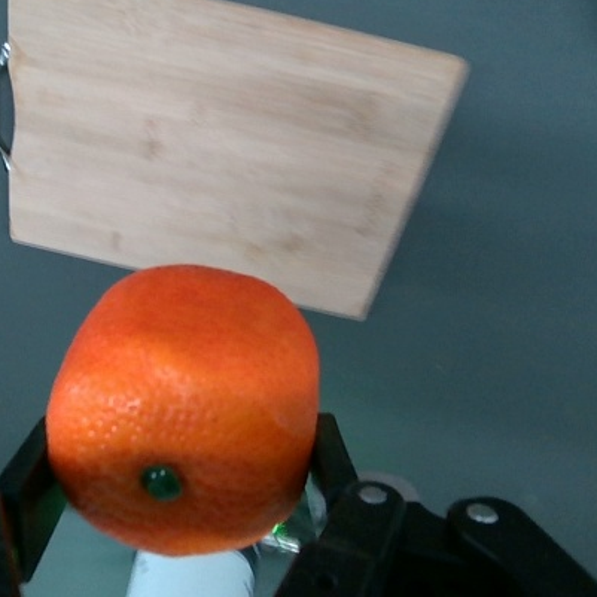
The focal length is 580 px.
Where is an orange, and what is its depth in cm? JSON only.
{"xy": [182, 410], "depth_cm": 11.7}
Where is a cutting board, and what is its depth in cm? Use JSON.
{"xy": [195, 128], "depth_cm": 44.8}
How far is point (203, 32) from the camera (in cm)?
41.0
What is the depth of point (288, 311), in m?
0.146
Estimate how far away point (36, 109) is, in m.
0.454
